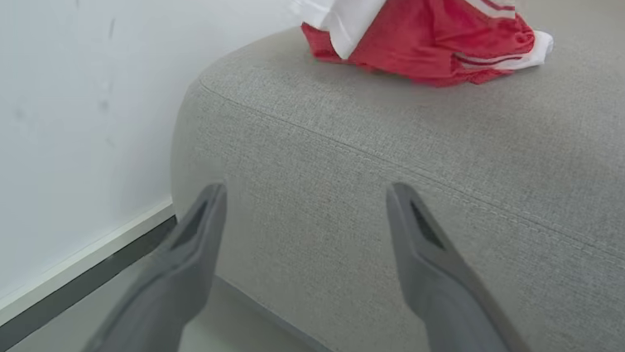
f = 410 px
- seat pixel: (517, 181)
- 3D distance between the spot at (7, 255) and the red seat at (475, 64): Not in frame
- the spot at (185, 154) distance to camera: 41.6 cm
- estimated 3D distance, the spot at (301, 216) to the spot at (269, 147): 6.8 cm
